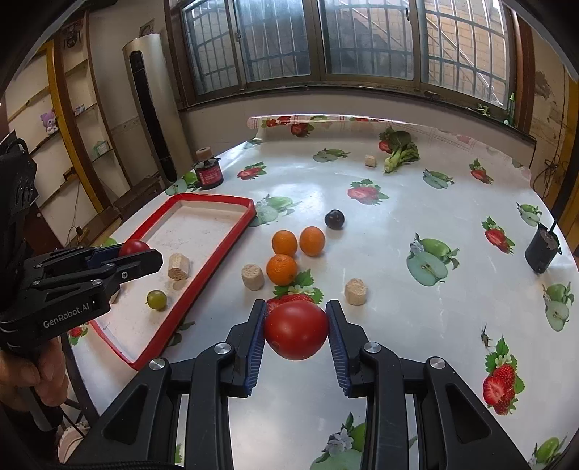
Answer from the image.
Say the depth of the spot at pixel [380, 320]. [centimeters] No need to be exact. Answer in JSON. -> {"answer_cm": 21}
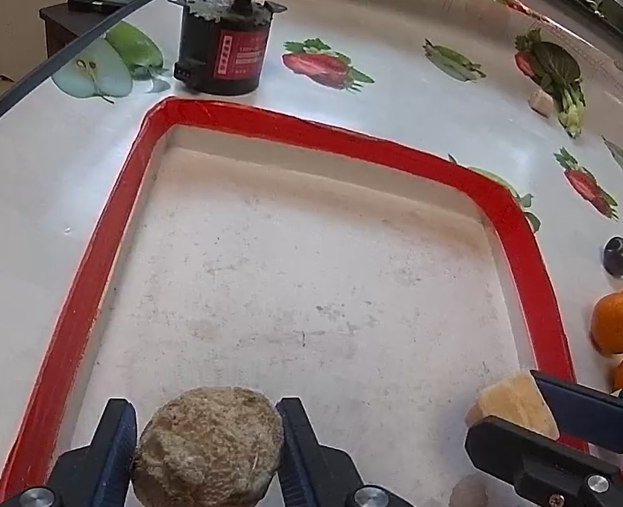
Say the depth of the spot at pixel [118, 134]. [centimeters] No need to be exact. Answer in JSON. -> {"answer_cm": 23}
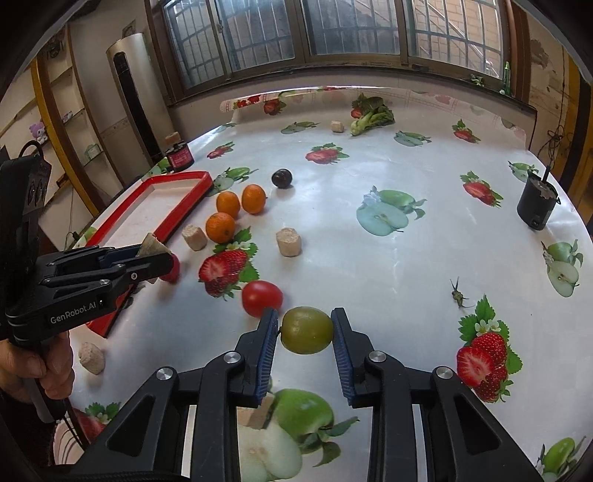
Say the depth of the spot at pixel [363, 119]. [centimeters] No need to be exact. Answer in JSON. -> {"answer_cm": 41}
